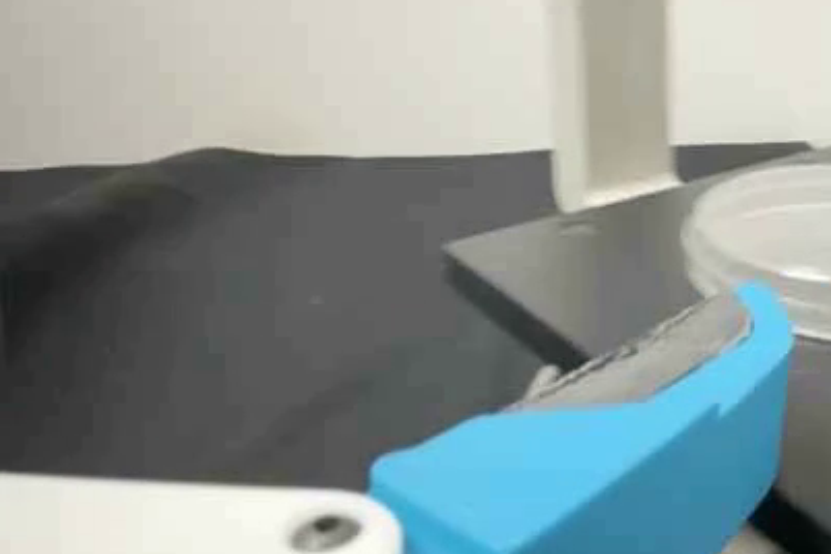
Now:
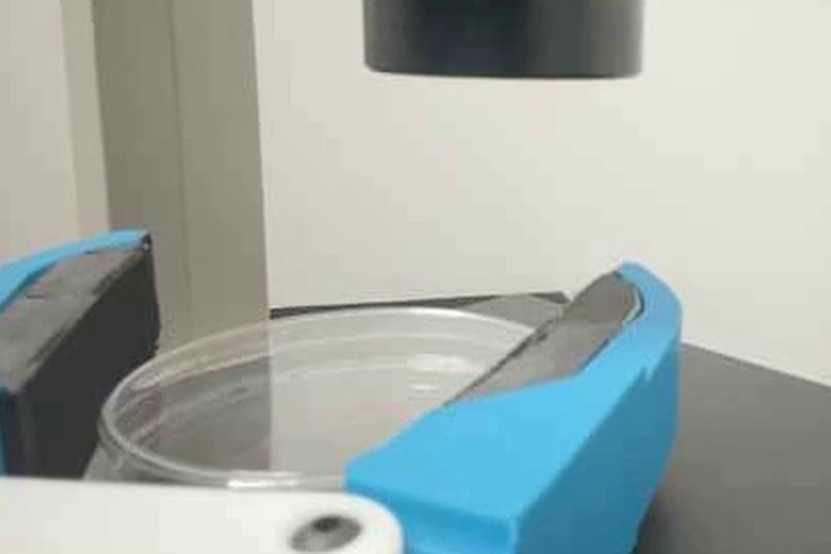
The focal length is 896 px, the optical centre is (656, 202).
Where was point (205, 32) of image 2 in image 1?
[615, 44]
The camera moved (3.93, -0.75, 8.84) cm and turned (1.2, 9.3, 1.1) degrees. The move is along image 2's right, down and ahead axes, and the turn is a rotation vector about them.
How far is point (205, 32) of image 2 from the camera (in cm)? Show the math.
Match in image 1: (615, 44)
Lens distortion: small
With the camera's turn undone = (615, 44) rotated by (-1.2, -9.3, -1.1) degrees = (464, 62)
Disparity in x = 464 − 205 = 259 px
Pixels from centre = 464 − 656 = -192 px
Depth = (focal length × move right − pixels from centre × move ahead) / disparity = (896 × 3.93 − (-192) × 8.84) / 259 = (3521.28 − (-1697.28)) / 259 = 5218.56 / 259 = 20.1 cm
